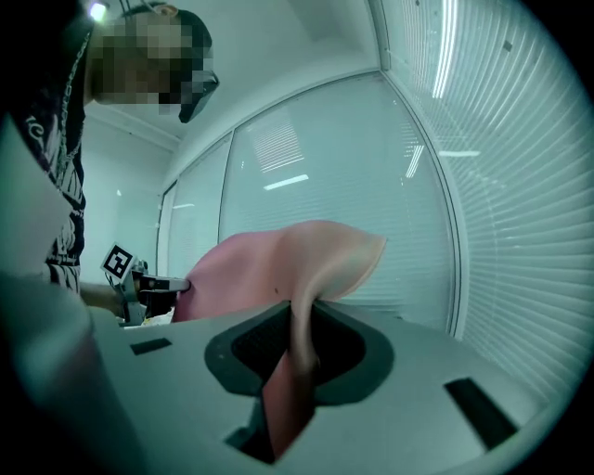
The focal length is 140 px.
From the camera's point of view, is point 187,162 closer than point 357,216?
No

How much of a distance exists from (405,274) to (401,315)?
0.16 meters

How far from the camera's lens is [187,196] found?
1.21 m

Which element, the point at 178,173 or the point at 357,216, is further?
the point at 178,173

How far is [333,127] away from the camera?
61.9 cm

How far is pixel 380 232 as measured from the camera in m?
0.49

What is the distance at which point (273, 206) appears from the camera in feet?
2.31

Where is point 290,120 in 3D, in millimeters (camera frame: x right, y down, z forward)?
(-65, -725, 755)

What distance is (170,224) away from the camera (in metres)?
1.36

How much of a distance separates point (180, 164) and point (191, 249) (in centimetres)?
142.4

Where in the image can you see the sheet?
(278,260)

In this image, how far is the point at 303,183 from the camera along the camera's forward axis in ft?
2.13

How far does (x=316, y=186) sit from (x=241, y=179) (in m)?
0.53

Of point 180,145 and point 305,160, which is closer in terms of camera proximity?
point 305,160

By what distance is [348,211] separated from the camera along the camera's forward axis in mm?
546

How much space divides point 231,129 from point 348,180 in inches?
46.62

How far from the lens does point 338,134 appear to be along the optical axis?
60.5 cm

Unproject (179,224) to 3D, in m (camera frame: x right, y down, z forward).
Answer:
(-1.277, -0.097, 1.218)
